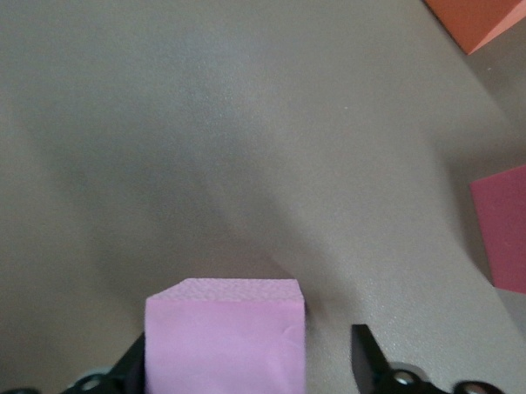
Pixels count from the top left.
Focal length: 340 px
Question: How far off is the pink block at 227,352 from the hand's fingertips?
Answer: around 45 millimeters

